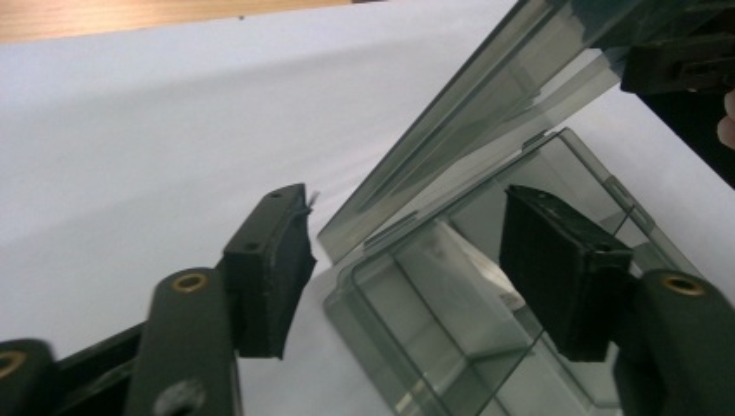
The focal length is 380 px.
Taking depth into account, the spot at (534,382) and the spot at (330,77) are 7.9 inches apart.
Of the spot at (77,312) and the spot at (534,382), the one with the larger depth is the spot at (534,382).
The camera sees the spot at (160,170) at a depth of 6.5 inches.
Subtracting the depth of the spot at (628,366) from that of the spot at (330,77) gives 6.8 inches.
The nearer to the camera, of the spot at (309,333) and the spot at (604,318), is the spot at (604,318).
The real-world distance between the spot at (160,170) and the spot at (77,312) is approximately 2.6 inches.
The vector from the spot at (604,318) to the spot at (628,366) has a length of 0.4 inches.
